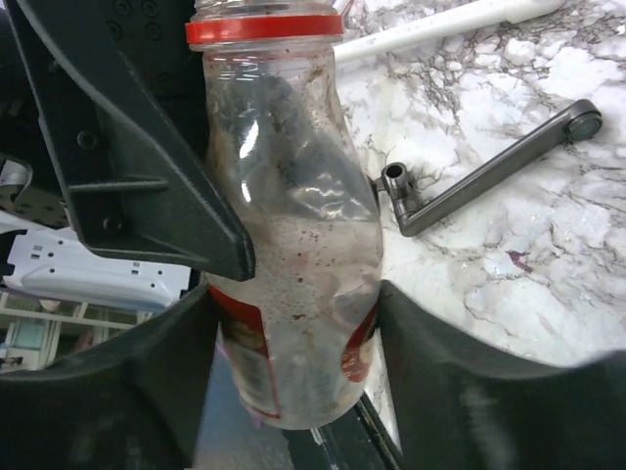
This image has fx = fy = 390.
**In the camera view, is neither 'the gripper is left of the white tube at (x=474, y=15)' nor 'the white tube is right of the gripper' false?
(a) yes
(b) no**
a

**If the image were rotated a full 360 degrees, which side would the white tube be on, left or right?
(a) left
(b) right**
b

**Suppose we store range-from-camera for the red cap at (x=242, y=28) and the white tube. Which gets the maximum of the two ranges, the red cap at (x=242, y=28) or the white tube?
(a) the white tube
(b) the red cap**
a

